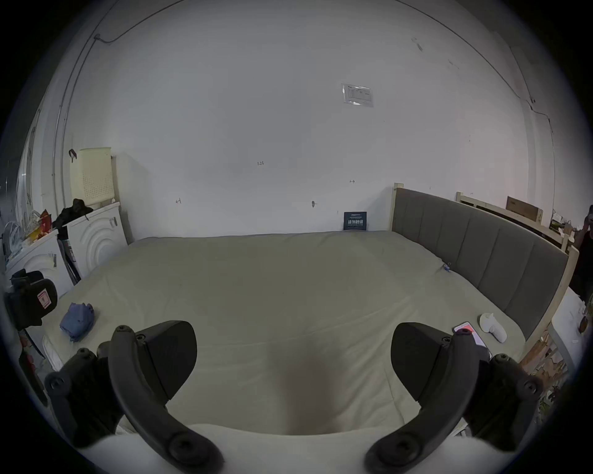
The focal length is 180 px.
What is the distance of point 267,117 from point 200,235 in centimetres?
95.2

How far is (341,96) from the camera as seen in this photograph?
90.7cm

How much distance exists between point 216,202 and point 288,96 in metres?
0.869

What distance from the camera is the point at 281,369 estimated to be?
0.314m

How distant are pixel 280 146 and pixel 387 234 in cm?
89.8

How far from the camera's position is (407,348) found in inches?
2.56

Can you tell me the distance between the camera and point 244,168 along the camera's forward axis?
1.051 m

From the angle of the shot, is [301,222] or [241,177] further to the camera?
[301,222]

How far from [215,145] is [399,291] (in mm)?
1282

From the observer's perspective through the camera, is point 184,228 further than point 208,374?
Yes

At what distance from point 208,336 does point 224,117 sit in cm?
120.3

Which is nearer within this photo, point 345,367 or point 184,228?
point 345,367

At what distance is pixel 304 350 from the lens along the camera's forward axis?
1.192 feet

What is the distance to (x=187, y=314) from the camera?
0.444 metres

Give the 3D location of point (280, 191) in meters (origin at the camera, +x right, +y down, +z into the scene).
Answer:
(-0.107, -0.304, 1.122)

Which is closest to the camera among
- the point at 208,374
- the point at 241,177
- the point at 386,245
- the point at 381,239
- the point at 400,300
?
the point at 208,374

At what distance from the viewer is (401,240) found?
3.005 feet

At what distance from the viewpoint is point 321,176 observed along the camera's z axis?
110.6 cm

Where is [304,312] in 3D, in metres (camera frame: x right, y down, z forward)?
(0.025, 0.219, 0.485)

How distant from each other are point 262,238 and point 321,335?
781mm

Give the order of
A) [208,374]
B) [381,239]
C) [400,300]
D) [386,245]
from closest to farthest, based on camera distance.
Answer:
[208,374]
[400,300]
[386,245]
[381,239]

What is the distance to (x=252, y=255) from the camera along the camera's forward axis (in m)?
0.849

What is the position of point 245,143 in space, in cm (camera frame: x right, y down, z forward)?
(-32.7, -60.7, 99.3)
